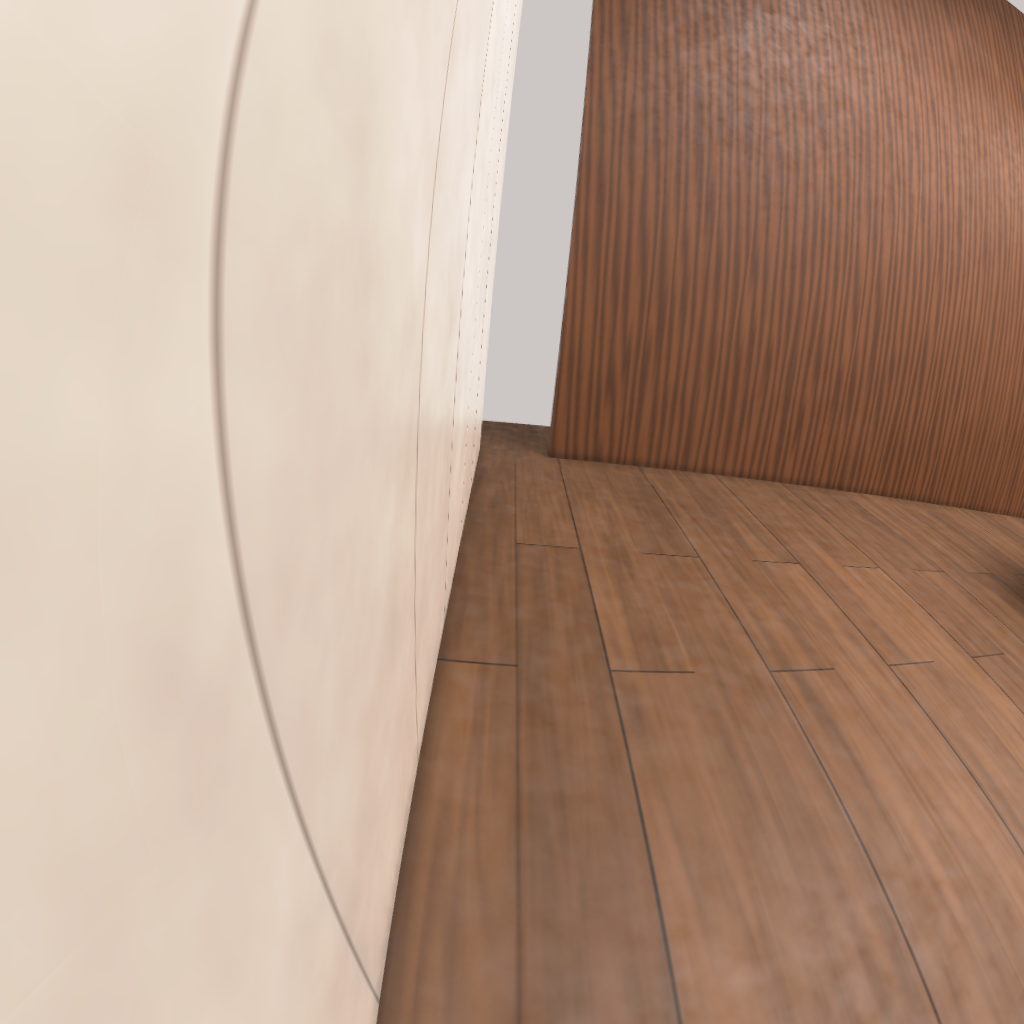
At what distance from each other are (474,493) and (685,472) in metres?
0.788

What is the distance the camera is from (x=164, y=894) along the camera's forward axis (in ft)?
0.253

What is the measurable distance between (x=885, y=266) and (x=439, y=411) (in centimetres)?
185.3

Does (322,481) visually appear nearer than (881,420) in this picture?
Yes

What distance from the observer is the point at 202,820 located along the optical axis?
3.95 inches

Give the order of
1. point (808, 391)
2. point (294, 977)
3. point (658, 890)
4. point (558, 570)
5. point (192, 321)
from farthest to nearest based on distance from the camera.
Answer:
point (808, 391), point (558, 570), point (658, 890), point (294, 977), point (192, 321)

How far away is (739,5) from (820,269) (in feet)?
3.312

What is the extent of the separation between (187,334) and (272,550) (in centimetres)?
7.7

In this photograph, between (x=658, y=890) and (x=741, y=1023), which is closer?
(x=741, y=1023)

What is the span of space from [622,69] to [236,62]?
176.9 centimetres

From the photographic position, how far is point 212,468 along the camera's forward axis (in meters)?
0.110

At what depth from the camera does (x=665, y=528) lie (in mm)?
1284

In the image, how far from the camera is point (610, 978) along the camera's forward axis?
0.338 meters

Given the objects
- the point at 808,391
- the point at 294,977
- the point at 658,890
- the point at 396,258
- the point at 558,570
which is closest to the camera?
the point at 294,977

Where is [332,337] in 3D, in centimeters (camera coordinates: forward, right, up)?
(18.5, -6.8, 6.6)

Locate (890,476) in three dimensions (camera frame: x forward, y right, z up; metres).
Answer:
(1.751, 1.531, 0.144)

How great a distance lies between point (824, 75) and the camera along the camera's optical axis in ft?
3.799

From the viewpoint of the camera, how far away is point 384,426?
0.965ft

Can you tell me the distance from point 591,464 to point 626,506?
1.148 feet

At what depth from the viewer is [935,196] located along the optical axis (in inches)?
50.92

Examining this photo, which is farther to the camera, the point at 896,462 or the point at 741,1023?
the point at 896,462

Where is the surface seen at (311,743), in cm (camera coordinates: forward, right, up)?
(19.1, -8.2, -9.5)

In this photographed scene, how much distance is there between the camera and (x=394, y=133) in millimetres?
212
